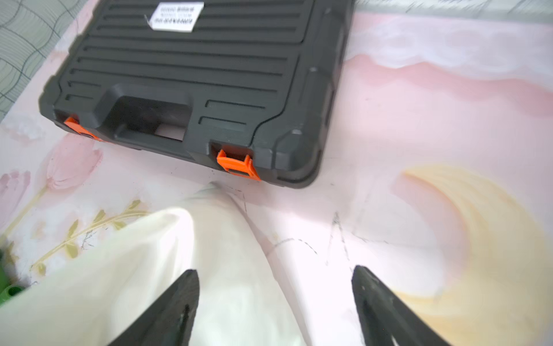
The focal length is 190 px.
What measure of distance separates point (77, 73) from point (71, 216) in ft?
0.620

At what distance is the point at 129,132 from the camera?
0.238 metres

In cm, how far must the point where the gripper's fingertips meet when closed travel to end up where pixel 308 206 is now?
12.7

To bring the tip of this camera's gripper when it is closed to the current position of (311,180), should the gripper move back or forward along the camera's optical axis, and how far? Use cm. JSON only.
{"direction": "forward", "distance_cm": 8.3}

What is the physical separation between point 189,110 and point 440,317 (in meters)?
0.296

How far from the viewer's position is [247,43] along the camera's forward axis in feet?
0.652

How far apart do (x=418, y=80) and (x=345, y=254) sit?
0.681 feet

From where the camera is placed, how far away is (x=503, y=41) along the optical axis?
0.727 feet

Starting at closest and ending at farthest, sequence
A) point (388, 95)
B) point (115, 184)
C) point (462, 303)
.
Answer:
point (462, 303) → point (388, 95) → point (115, 184)

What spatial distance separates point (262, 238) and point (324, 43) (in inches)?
7.61

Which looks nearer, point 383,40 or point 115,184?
point 383,40

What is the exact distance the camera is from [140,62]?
22.7 cm

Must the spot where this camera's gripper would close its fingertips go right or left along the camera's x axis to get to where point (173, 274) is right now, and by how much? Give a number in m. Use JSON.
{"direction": "left", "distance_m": 0.101}

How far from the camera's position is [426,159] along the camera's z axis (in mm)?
203

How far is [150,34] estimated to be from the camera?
0.785ft

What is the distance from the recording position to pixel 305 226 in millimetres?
210

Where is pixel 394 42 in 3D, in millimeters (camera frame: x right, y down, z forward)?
(156, -152, 251)

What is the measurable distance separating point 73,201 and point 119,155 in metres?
0.093

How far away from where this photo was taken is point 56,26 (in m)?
0.468

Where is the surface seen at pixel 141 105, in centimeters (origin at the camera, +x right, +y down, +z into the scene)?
(-15.9, -7.1, 23.3)

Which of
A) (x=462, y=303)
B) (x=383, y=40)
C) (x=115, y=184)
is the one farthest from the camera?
(x=115, y=184)

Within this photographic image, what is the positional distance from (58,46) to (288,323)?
67.9cm

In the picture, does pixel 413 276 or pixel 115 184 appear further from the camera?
pixel 115 184

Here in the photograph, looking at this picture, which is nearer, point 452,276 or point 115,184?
point 452,276

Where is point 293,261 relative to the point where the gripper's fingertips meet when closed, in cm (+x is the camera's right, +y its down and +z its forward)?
(2.0, 4.0, 10.8)

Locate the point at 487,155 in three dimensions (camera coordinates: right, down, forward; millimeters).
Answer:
(213, -12, 192)

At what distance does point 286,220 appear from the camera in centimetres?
21.6
